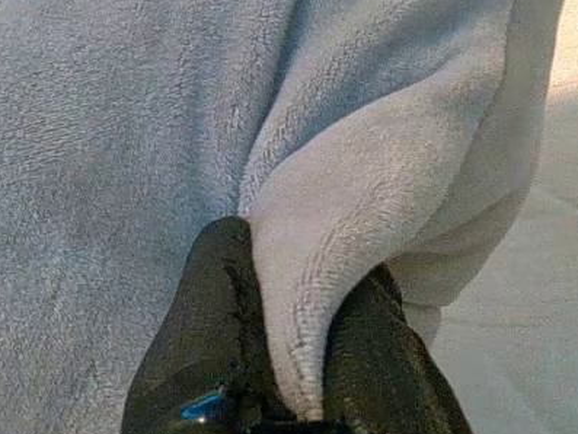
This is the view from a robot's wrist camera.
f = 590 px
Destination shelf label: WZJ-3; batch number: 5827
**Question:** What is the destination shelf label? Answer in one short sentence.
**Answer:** The destination shelf label is WZJ-3.

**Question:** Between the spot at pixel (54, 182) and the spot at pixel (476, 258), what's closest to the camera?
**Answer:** Between the spot at pixel (54, 182) and the spot at pixel (476, 258), the lens is nearest to the spot at pixel (54, 182).

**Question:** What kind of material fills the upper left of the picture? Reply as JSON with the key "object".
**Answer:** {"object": "soft, fuzzy fabric"}

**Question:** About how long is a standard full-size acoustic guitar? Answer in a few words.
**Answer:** About 1 metre

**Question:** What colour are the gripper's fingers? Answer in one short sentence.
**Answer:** The gripper's fingers are black.

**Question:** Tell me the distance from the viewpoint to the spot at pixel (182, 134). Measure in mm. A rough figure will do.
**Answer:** Relative to the camera, the spot at pixel (182, 134) sits at a depth of 104 mm.

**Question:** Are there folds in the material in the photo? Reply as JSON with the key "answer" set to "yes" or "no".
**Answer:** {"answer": "yes"}

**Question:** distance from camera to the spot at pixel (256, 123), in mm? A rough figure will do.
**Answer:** The scene depth at the spot at pixel (256, 123) is 105 mm.

